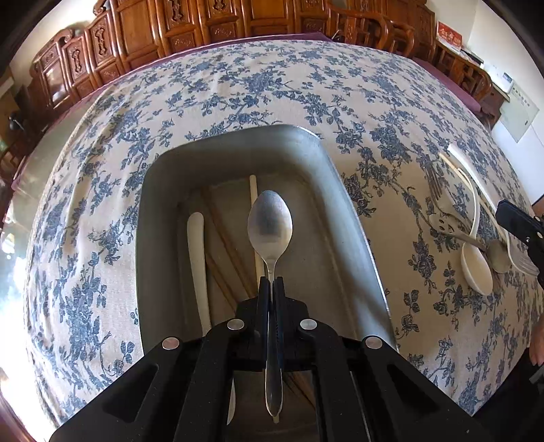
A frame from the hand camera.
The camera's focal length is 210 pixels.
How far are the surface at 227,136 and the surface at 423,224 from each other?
0.185 metres
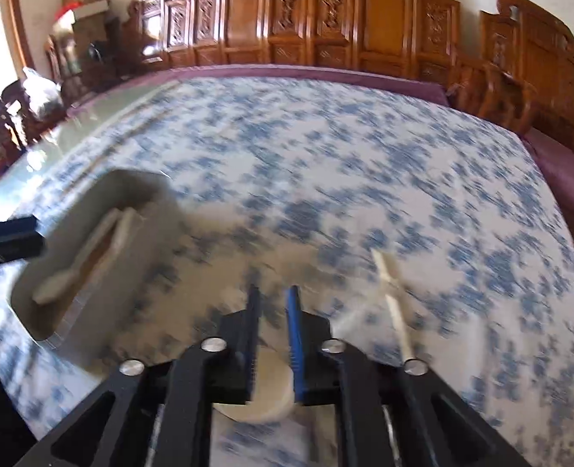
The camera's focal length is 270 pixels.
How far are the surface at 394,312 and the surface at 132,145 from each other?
0.487 metres
